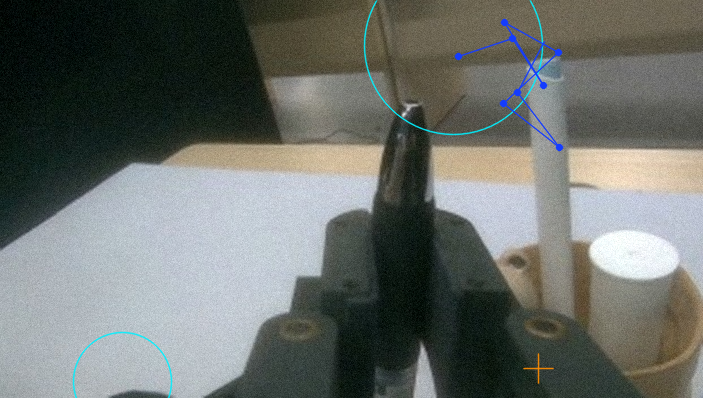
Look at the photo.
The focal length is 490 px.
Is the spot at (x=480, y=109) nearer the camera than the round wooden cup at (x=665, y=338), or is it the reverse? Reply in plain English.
The round wooden cup at (x=665, y=338), I think.
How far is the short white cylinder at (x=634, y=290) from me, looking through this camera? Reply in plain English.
Looks like 155 mm.
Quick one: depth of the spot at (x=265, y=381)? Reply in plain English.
The depth is 58 mm.
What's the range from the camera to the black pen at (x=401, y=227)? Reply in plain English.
Approximately 88 mm.
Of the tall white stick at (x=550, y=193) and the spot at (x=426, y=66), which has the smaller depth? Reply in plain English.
The closer one is the tall white stick at (x=550, y=193).
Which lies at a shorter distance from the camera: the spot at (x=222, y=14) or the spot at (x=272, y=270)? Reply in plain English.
The spot at (x=272, y=270) is in front.
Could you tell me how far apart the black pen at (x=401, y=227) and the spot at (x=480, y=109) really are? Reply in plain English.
The distance is about 2139 mm.
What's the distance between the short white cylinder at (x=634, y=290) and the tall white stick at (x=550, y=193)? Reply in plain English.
Looks like 47 mm.
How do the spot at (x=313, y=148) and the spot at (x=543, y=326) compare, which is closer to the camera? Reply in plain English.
the spot at (x=543, y=326)
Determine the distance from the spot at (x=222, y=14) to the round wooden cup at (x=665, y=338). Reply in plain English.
Just about 1402 mm.
